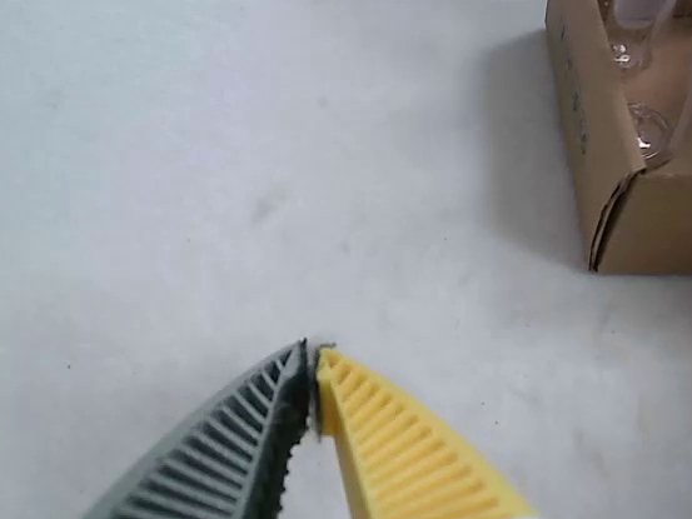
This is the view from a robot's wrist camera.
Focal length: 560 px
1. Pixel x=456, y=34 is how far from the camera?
Approximately 10.6 inches.
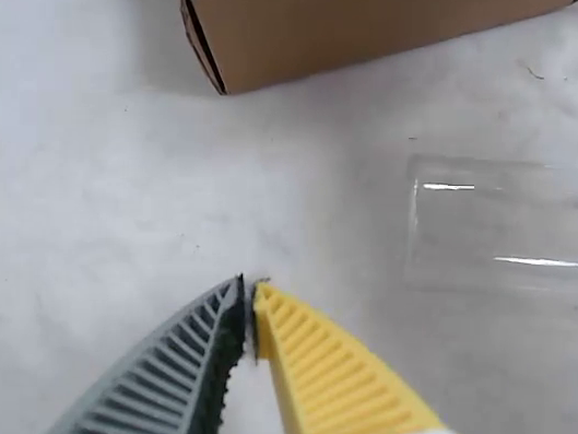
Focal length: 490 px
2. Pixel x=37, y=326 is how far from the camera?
Approximately 6.9 inches.
